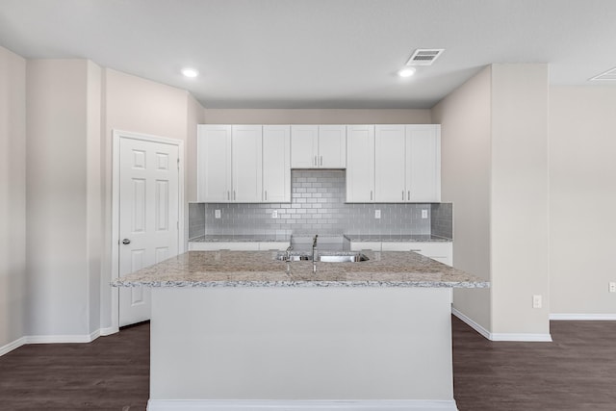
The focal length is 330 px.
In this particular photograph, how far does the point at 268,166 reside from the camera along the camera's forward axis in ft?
14.4

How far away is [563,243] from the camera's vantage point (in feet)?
12.4

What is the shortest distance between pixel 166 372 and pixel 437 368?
1667 millimetres

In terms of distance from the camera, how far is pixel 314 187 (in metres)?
4.71

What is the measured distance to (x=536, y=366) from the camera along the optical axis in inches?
106

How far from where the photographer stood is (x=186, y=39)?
9.09ft

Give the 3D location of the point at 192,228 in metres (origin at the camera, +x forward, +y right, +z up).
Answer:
(4.22, -1.49, -0.30)

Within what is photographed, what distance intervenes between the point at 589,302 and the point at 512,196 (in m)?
1.81

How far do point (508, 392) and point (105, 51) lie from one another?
4334 millimetres

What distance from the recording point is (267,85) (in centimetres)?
379

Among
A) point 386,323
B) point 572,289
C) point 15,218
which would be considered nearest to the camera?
point 386,323

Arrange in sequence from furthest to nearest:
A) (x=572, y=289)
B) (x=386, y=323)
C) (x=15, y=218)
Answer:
(x=572, y=289), (x=15, y=218), (x=386, y=323)

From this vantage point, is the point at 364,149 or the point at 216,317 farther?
the point at 364,149

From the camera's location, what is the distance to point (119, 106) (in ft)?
11.3

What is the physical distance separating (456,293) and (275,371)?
9.15ft

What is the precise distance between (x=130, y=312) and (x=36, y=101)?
231cm

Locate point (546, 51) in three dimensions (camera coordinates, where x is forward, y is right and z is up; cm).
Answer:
(297, 217, 140)

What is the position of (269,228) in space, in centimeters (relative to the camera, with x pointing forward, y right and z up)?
(473, -55, -33)

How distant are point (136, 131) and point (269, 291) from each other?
261 centimetres

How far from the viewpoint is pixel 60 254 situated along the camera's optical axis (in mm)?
3160

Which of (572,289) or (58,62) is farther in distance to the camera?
(572,289)

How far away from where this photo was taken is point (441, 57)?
10.1ft

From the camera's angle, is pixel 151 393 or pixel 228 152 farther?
pixel 228 152
